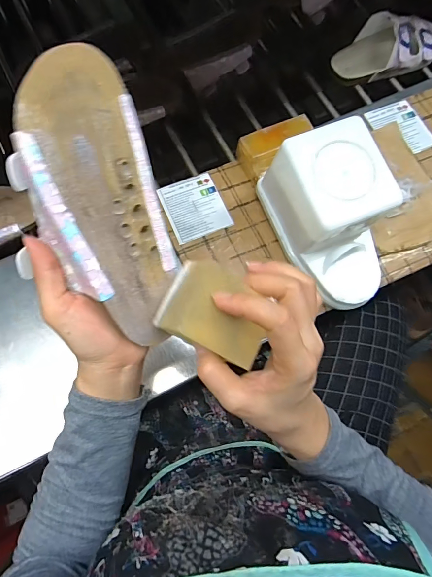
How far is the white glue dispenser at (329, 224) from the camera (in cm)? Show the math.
Opposite edges: (284, 139), (372, 297)
True span ≈ 20.3 cm
Span in the image = √((372 - 284)² + (297 - 139)²) = 181 px
Focal length ≈ 370 px
Depth = focal length × true span / span in the image = 370 × 20.3 / 181 = 41.5 cm
